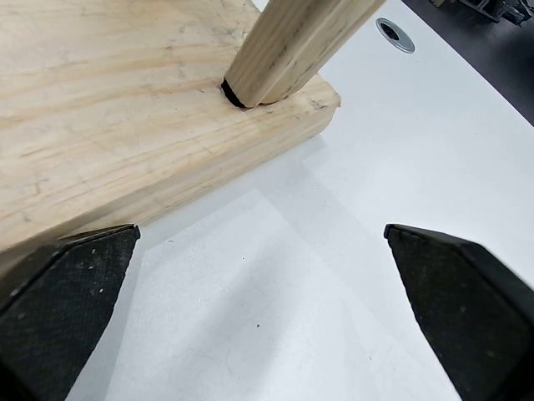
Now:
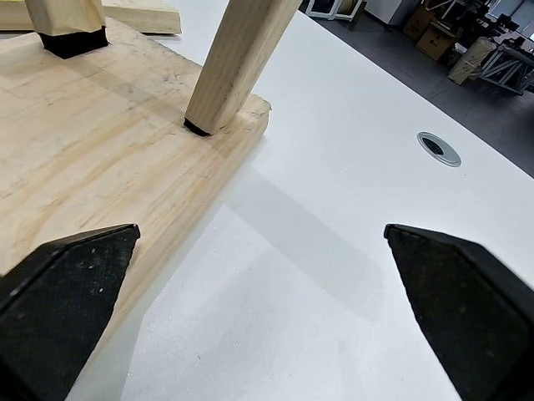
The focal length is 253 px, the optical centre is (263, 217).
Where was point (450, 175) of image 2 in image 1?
[403, 60]
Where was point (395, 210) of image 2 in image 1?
[345, 81]
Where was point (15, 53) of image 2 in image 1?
out of view
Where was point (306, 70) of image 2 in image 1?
out of view
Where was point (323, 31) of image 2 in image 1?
out of view
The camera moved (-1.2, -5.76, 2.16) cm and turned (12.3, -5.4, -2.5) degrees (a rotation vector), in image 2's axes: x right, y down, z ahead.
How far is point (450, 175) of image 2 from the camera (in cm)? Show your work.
In image 1: (403, 60)
Lens distortion: small
With the camera's turn undone = (403, 60) rotated by (-12.3, 5.4, 2.5) degrees = (425, 127)
Parallax in y = 127 - 175 = -48 px
Pixels from centre = 127 - 217 = -90 px
Depth = (focal length × move down - pixels from centre × move ahead) / parallax = (253 × (-5.76) - (-90) × 2.16) / (-48) = (-1457.28 - (-194.4)) / (-48) = -1262.88 / (-48) = 26.3 cm
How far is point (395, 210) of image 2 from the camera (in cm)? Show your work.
In image 1: (345, 81)
Lens distortion: small
With the camera's turn undone = (345, 81) rotated by (-12.3, 5.4, 2.5) degrees = (369, 145)
Parallax in y = 145 - 210 = -65 px
Pixels from centre = 145 - 217 = -72 px
Depth = (focal length × move down - pixels from centre × move ahead) / parallax = (253 × (-5.76) - (-72) × 2.16) / (-65) = (-1457.28 - (-155.52)) / (-65) = -1301.76 / (-65) = 20.0 cm
